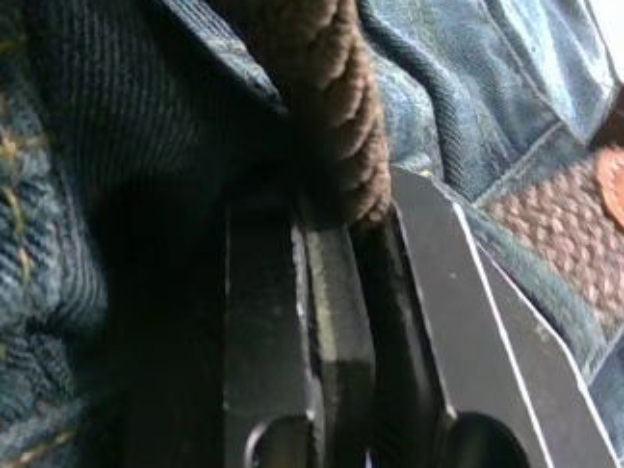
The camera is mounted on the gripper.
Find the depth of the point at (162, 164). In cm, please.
roughly 8.1 cm

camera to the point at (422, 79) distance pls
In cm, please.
roughly 14.1 cm

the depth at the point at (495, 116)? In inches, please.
roughly 6.0 in

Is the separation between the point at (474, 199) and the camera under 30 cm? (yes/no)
yes

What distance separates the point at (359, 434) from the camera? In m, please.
roughly 0.065 m

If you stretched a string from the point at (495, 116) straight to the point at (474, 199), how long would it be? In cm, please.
roughly 2.4 cm

